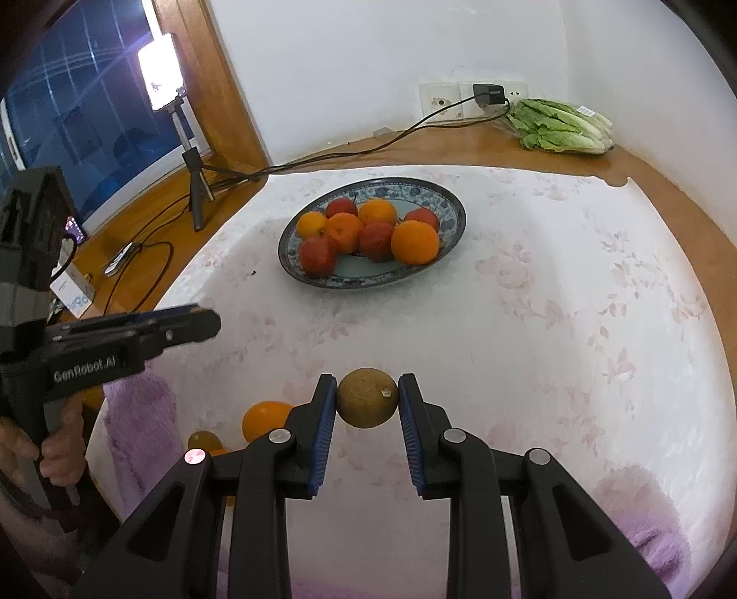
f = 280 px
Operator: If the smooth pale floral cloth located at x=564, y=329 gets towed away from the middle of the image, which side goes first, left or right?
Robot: right
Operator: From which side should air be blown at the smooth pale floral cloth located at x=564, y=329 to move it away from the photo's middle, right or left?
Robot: left
